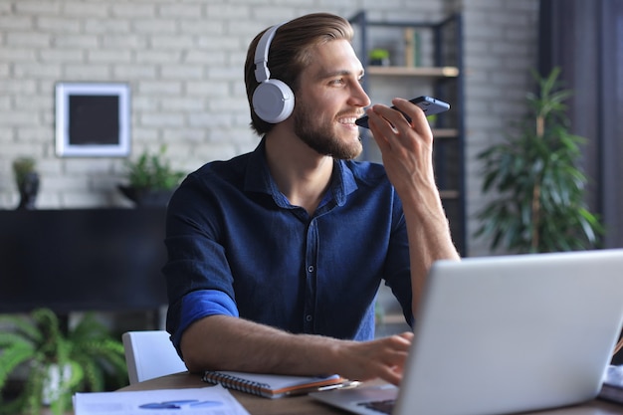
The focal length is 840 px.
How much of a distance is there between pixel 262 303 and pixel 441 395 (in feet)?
2.47

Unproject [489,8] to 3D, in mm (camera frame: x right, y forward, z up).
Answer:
(1062, 5016, 1189)

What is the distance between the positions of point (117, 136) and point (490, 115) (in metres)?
2.19

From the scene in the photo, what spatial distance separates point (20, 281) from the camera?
13.9 feet

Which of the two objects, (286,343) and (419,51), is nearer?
(286,343)

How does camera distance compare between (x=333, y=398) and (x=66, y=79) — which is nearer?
(x=333, y=398)

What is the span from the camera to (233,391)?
118cm

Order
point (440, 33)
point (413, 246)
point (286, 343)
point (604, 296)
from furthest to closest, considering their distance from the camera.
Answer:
point (440, 33)
point (413, 246)
point (286, 343)
point (604, 296)

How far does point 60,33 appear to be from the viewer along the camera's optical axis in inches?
179

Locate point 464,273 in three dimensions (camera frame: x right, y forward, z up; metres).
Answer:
(0.16, 0.86, -0.07)

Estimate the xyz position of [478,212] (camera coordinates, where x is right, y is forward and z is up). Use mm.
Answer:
(1001, 5039, -30)

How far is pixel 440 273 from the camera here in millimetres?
849

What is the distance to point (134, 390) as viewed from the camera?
1193 millimetres

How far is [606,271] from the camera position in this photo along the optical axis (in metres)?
0.97

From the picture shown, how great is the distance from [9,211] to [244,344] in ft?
10.8

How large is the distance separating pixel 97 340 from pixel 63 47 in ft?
5.24

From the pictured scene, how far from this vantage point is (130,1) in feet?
15.1

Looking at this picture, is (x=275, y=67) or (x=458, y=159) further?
(x=458, y=159)

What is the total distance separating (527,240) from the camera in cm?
437

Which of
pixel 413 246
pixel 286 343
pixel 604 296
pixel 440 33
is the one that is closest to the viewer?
pixel 604 296

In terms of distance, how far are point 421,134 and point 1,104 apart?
3474 mm

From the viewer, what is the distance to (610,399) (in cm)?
110

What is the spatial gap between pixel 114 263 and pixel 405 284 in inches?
114
